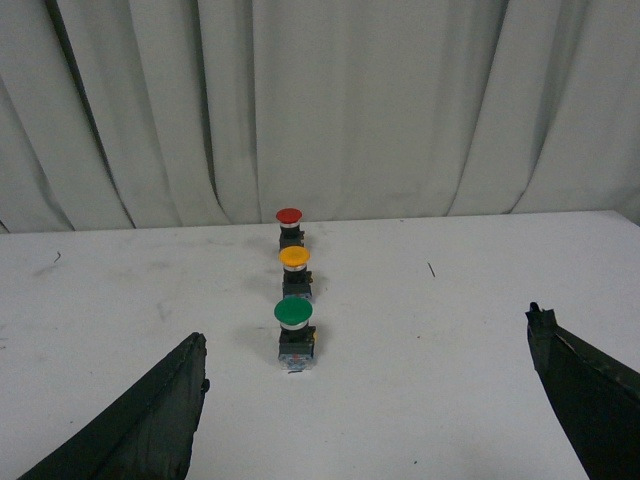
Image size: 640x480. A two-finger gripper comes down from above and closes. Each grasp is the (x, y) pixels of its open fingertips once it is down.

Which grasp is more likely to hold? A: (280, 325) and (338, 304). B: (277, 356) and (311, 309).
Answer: B

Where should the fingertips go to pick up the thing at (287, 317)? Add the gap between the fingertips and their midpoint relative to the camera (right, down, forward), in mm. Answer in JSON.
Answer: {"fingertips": [[255, 328], [334, 337]], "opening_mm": 83, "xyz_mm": [-27, 90, 407]}

